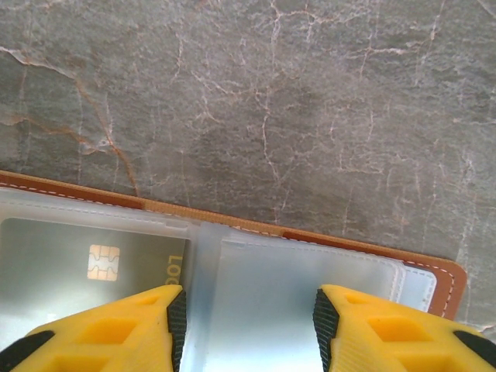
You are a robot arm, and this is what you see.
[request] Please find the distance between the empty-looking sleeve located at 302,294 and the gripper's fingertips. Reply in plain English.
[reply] Measured from the fingertips, the empty-looking sleeve located at 302,294 is 1.5cm away.
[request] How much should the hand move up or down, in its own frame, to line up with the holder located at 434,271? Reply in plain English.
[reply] Viewed through the wrist-mounted camera, the holder located at 434,271 is displaced vertically from the gripper's boresight by 0.7cm up.
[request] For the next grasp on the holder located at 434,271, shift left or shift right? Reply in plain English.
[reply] To grasp the holder located at 434,271, the jaws have to slide right.
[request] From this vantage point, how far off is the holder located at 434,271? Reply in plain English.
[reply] Looking through the camera, the holder located at 434,271 is about 9.3cm away.
